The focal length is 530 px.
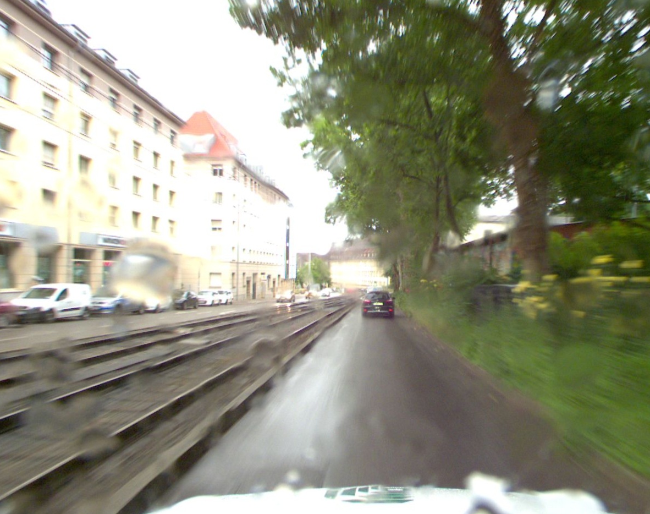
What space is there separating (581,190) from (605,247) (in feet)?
9.83

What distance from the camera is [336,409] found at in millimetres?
7588

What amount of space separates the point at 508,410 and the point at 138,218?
41871 millimetres

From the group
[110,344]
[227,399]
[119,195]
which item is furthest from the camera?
[119,195]

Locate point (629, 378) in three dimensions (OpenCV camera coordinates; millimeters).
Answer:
(3147, 1246, 5245)

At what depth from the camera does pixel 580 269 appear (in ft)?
67.7

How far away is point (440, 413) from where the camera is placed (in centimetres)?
717

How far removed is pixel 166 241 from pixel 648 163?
40.9m

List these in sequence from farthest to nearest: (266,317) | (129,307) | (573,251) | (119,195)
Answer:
(119,195) > (129,307) > (266,317) > (573,251)

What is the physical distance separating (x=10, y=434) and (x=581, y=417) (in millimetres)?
6316

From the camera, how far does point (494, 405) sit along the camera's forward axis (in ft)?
24.3

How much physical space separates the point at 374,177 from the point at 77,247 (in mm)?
20092

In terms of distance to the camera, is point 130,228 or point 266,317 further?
point 130,228

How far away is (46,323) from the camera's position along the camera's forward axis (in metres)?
24.2

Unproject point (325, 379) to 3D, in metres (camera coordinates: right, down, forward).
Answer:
(0.02, 2.29, 9.94)

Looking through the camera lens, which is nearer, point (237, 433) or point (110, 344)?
point (237, 433)

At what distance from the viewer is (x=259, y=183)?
74268mm

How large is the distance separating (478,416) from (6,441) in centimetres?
571

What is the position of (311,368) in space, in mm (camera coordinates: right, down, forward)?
(-261, 2347, 11232)

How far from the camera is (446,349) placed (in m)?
13.1

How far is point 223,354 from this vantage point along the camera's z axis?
46.5 feet

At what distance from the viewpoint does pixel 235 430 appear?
621cm
